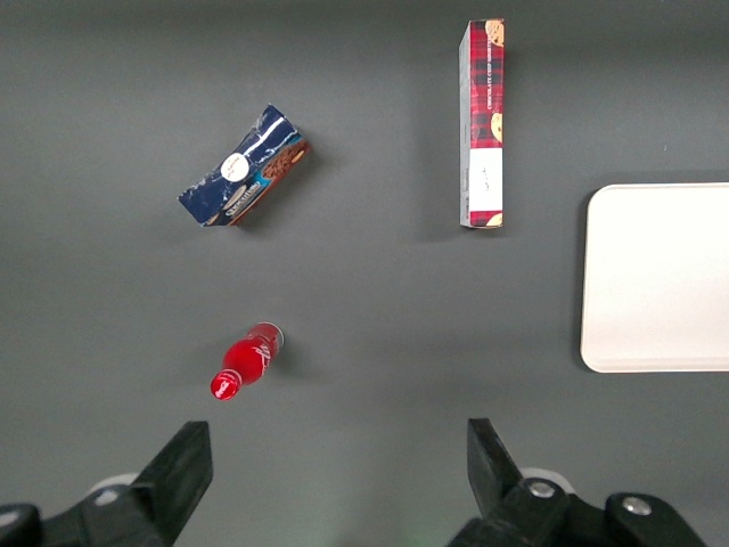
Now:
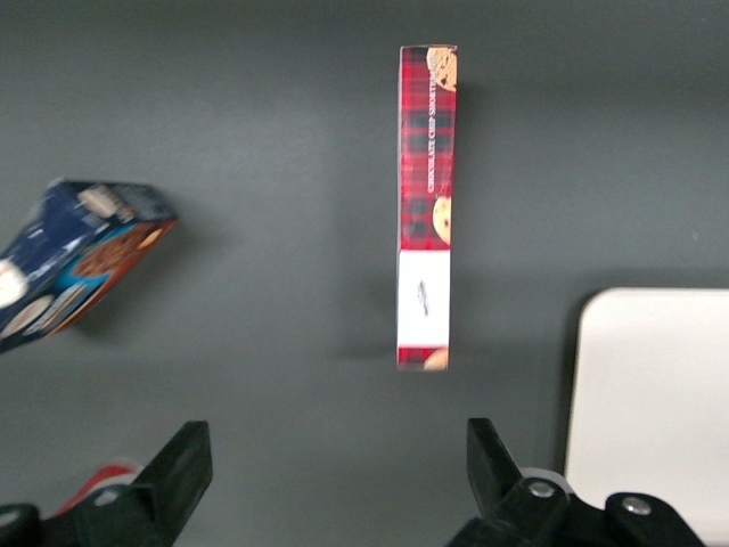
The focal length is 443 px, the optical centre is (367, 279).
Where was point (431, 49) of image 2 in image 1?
[487, 21]
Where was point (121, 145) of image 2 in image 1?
[273, 97]
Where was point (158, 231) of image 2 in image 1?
[302, 152]
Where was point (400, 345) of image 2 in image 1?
[471, 211]
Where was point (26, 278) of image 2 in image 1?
[249, 165]
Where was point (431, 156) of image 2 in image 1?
[489, 87]
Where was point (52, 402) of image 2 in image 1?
[220, 280]
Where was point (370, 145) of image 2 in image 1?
[440, 91]
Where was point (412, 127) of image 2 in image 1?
[477, 69]
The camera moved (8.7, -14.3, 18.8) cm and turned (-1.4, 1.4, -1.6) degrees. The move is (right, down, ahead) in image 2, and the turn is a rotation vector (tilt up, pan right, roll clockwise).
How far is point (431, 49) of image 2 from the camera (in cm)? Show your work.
In image 1: (487, 21)
Lens distortion: small
With the camera's turn undone = (487, 21) rotated by (1.4, -1.4, 1.6) degrees = (484, 11)
Disparity in x = 484 - 431 = 53 px
Pixels from centre = 484 - 367 = 117 px
Depth = (focal length × move right - pixels from centre × move ahead) / disparity = (443 × 8.7 - 117 × 18.8) / 53 = (3854.1 - 2199.6) / 53 = 1654.5 / 53 = 31.2 cm
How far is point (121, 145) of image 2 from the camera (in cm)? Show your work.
In image 1: (273, 97)
Lens distortion: small
With the camera's turn undone = (273, 97) rotated by (1.4, -1.4, 1.6) degrees = (266, 80)
Disparity in x = 266 - 121 = 145 px
Pixels from centre = 266 - 367 = -101 px
Depth = (focal length × move right - pixels from centre × move ahead) / disparity = (443 × 8.7 - (-101) × 18.8) / 145 = (3854.1 - (-1898.8)) / 145 = 5752.9 / 145 = 39.7 cm
